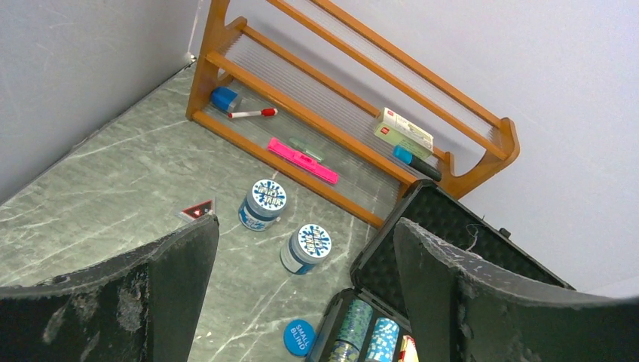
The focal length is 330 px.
Question: Check which of the spot at pixel column 356, row 101 and the blue SMALL BLIND button located at column 298, row 335 is farther from the camera.
Answer: I'd go with the spot at pixel column 356, row 101.

Question: Measured from the camera, is the spot at pixel column 134, row 79 farther than the spot at pixel column 74, row 101?
Answer: Yes

Question: Distance from camera: which is greater, the spot at pixel column 77, row 100 or the spot at pixel column 603, row 307?
Answer: I'd go with the spot at pixel column 77, row 100.

Question: Depth estimate for the spot at pixel column 290, row 201, please. Roughly is fine.
Answer: Approximately 626 mm.

